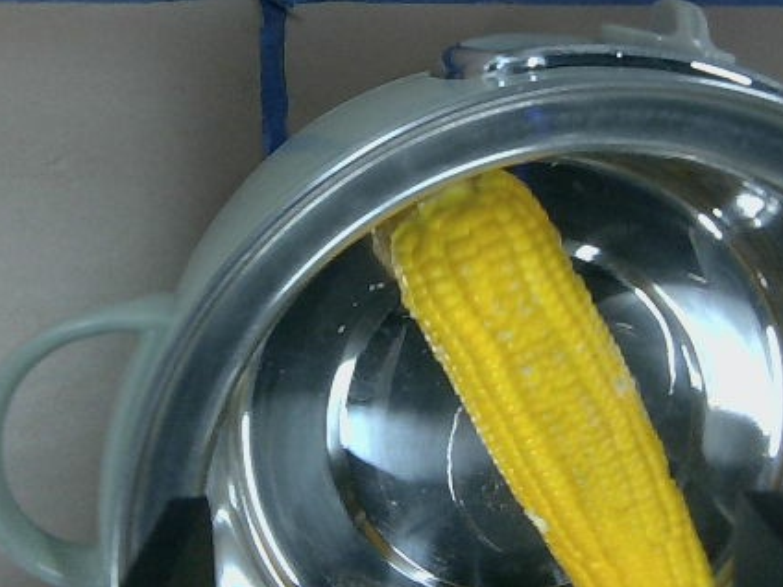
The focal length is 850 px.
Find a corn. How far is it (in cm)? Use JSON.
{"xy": [495, 296], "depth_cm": 23.7}
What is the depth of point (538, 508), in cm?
25.8
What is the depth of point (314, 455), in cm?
29.6
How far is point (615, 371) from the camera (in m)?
0.25
